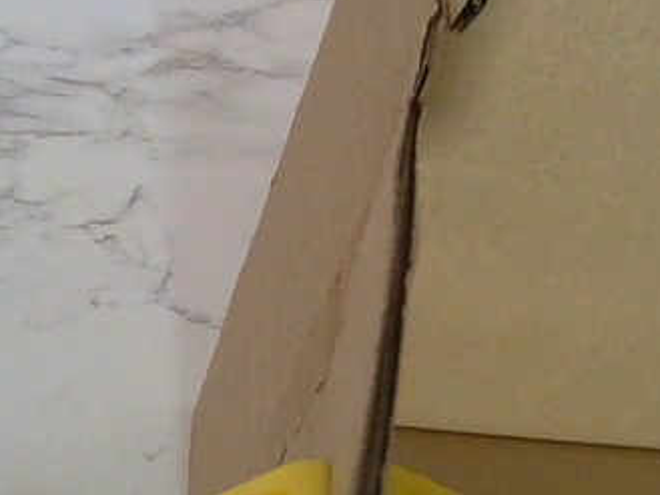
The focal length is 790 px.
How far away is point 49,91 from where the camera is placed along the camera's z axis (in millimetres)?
281

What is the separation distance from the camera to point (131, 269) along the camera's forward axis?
241 millimetres

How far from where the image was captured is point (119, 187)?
262 millimetres

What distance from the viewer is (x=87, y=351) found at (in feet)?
0.71

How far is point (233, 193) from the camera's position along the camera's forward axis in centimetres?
27.7

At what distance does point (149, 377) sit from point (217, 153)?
0.325ft

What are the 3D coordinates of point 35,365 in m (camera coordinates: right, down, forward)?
(-0.079, 0.032, 0.210)

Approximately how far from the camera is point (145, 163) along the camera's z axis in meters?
0.27

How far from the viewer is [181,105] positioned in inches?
11.78

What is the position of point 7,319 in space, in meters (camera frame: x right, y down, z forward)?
(-0.090, 0.020, 0.217)

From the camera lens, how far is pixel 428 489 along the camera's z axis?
0.270ft

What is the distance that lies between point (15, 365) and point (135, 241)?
57mm

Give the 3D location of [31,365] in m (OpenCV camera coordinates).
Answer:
(-0.080, 0.032, 0.210)

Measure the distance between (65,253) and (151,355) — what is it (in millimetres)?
43

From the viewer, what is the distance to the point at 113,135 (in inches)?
10.90

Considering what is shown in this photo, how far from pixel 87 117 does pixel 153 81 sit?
0.04 m

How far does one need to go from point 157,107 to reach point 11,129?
0.176ft
